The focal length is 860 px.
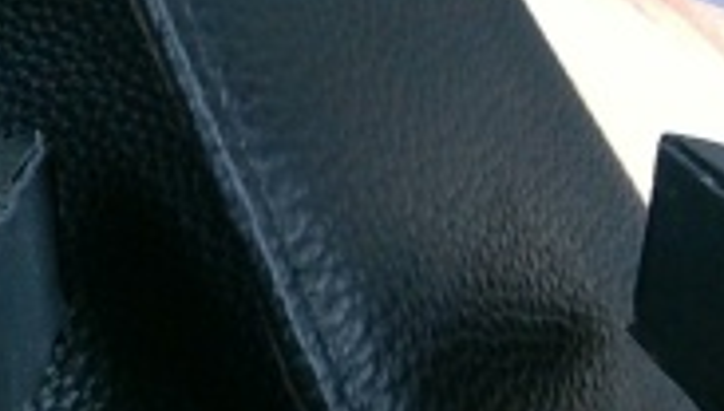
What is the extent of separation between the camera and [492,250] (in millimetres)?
99

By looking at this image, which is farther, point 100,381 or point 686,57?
point 686,57

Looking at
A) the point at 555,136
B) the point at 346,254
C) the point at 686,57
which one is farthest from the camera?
the point at 686,57

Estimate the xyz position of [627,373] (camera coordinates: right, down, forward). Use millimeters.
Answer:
(30, 19, 104)

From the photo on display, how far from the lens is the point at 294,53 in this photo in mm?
93

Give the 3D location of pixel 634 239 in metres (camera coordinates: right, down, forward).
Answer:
(0.035, 0.004, 0.117)

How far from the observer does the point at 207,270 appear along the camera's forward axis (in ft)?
0.317

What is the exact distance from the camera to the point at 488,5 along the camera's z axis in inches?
4.75

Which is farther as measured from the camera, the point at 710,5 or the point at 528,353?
the point at 710,5

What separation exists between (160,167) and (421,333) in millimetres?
35

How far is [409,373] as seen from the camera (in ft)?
0.285

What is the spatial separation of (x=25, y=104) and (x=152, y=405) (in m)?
0.038

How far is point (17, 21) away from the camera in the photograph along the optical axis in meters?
0.100

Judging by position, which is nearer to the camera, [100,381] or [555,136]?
[100,381]

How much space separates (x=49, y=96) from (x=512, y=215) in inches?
2.21

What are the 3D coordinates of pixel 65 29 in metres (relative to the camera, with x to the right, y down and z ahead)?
(-0.036, -0.021, 0.101)

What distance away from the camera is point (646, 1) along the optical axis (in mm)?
173

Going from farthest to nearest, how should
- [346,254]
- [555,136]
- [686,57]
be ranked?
[686,57] → [555,136] → [346,254]

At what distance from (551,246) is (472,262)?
13 mm

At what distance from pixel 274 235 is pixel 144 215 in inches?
0.84

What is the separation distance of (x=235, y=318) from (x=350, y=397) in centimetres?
1.9

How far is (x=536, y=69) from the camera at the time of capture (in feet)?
0.399

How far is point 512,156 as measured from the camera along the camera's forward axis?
0.107 metres
